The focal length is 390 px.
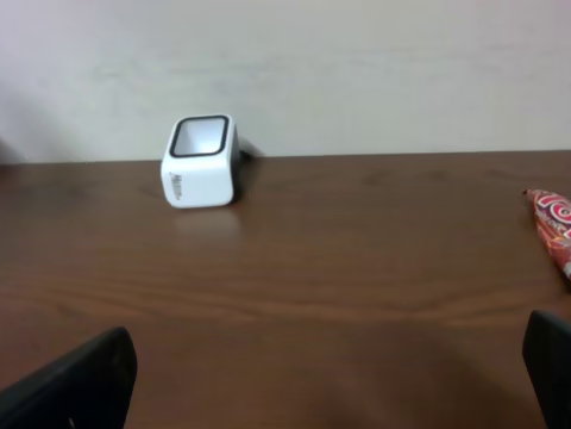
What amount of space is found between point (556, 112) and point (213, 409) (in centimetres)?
57.8

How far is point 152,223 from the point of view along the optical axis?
496mm

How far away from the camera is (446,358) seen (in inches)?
10.86

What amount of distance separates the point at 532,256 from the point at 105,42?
2.022ft

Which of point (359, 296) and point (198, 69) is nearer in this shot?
point (359, 296)

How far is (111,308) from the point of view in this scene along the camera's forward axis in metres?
0.369

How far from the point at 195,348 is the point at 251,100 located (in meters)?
0.387

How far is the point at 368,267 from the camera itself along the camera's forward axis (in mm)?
375

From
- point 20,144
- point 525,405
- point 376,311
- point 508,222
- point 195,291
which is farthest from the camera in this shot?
point 20,144

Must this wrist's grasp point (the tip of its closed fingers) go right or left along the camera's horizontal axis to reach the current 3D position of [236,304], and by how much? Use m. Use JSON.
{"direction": "left", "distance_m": 0.052}

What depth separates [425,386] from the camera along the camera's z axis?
259 mm

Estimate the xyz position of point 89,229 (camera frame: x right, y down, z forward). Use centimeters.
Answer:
(-24.1, 1.8, 50.1)

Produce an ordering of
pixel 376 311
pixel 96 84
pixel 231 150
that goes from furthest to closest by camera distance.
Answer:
pixel 96 84 > pixel 231 150 > pixel 376 311

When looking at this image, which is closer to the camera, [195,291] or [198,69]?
[195,291]

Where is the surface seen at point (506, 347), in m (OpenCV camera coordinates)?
(0.167, 0.101, 0.277)

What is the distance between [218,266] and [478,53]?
436 millimetres

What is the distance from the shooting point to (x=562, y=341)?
76 millimetres

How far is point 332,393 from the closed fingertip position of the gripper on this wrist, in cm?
19.4

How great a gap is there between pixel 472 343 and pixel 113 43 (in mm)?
594

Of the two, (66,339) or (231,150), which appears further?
(231,150)

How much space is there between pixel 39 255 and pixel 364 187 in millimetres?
397

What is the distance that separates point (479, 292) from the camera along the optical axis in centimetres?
32.8

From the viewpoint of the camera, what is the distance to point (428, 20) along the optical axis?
48.7 cm

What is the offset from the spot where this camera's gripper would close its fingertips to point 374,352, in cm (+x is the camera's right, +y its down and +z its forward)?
(6.0, 7.1, 19.5)

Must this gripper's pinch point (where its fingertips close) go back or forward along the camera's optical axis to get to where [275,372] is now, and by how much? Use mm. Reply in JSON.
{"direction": "forward", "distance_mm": 192}

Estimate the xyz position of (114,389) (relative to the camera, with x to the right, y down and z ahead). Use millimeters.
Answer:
(-38, 39, 90)

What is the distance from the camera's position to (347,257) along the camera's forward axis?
39.2 cm
